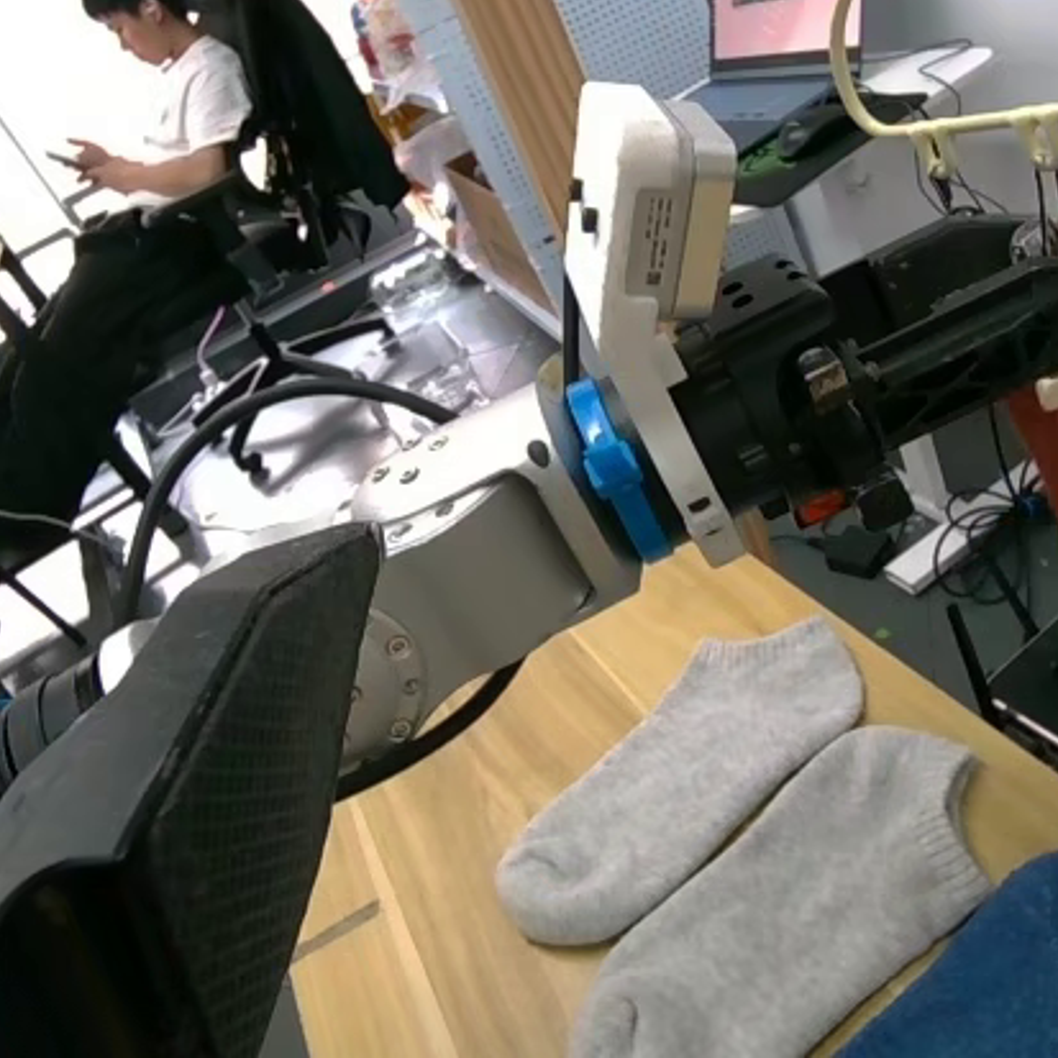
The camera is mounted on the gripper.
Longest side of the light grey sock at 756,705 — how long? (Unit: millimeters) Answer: ~184 mm.
